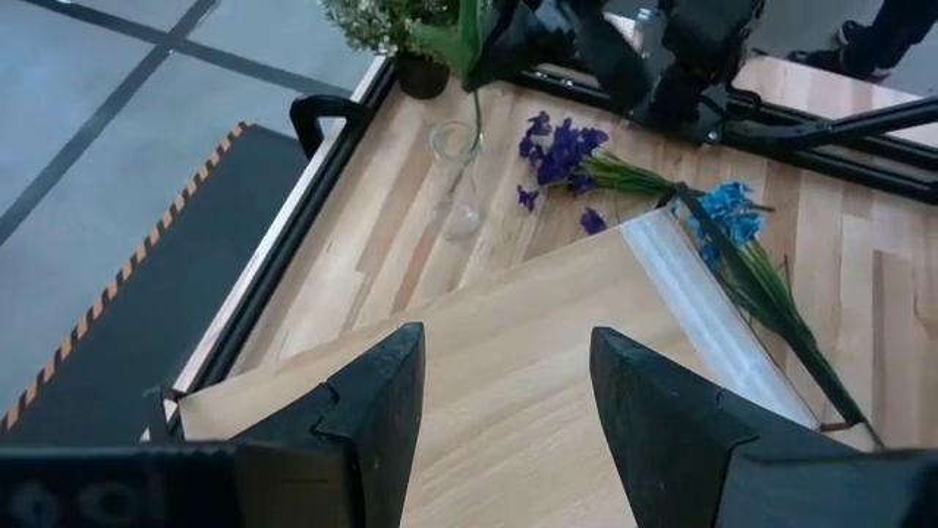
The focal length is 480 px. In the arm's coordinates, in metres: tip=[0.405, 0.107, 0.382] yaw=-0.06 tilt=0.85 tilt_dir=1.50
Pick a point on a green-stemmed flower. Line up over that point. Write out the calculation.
Green-stemmed flower: pixel (472, 88)
Spot straight below the gripper: (483, 465)
Error right in the image ≈ -0.007 m
Error up in the image ≈ 0.258 m
Image right, in the arm's axes = (cos(yaw), sin(yaw)) = (cos(-0.06), sin(-0.06)) = (0.998, -0.060)
Image up, in the arm's axes = (-sin(yaw), cos(yaw)) = (0.060, 0.998)
Move = error right × image right + error up × image up = -0.007 × (0.998, -0.060) + 0.258 × (0.060, 0.998) = (0.008, 0.258) m
New position = tip + move = (0.405, 0.107) + (0.008, 0.258) = (0.413, 0.365) m
Length of the move = √(0.008² + 0.258²) = 0.258 m
Lined up before moving (within 0.02 m)? 0.258 ≥ 0.02, so no
